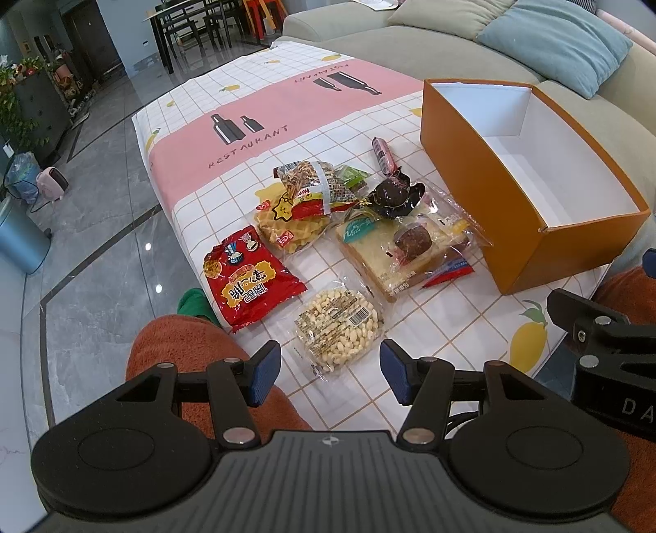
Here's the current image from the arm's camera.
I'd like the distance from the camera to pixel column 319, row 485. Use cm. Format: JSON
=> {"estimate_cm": 4.7}
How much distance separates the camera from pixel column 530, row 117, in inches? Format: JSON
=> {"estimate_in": 15.6}
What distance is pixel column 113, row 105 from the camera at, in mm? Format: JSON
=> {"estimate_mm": 2258}
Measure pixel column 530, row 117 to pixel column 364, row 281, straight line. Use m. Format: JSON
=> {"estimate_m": 0.425}
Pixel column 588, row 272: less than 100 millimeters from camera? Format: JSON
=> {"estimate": false}
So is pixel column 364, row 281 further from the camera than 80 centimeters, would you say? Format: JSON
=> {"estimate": false}
